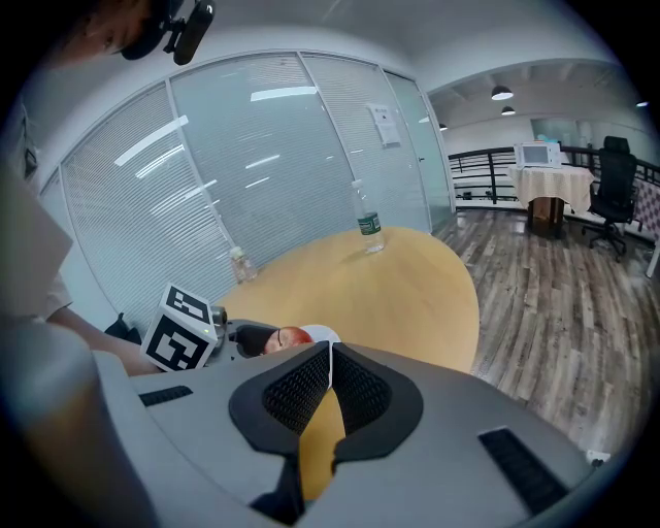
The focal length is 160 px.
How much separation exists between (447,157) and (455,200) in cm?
76.8

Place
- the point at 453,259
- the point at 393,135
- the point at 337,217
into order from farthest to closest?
the point at 393,135 → the point at 337,217 → the point at 453,259

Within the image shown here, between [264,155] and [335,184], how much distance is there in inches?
22.20

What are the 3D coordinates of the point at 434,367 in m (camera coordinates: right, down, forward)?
(0.053, 0.053, 0.063)

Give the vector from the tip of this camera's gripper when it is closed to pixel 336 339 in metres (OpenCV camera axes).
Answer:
(0.016, 0.075, 0.145)

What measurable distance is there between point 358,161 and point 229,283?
1.398m

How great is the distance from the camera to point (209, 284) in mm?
862

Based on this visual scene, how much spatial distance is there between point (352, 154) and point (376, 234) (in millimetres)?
1090

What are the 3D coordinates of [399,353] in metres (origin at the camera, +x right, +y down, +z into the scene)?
(0.098, 0.126, 0.195)

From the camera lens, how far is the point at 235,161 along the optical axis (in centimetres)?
78.0

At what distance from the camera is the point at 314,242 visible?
91.2cm

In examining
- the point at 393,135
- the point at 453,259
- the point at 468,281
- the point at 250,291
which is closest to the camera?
the point at 468,281

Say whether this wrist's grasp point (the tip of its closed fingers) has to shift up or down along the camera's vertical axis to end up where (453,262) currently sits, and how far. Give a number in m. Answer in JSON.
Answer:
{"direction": "up", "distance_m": 0.060}

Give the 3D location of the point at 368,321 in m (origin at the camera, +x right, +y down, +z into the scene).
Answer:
(0.069, 0.103, 0.272)

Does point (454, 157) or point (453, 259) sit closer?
point (453, 259)

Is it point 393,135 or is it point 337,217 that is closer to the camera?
point 337,217

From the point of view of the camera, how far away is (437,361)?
16.0cm

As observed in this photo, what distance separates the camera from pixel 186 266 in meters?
0.766

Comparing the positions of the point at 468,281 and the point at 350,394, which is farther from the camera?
the point at 468,281

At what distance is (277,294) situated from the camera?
0.509 meters

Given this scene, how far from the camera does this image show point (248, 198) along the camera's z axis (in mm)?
877

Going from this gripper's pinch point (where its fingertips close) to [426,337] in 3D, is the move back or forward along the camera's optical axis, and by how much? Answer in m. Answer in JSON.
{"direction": "forward", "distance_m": 0.091}

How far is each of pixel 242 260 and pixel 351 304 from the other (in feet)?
2.112

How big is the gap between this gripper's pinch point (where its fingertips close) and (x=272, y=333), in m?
0.176

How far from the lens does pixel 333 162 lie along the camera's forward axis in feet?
3.586

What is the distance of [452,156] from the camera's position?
214.9cm

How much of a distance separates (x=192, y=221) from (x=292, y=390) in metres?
1.113
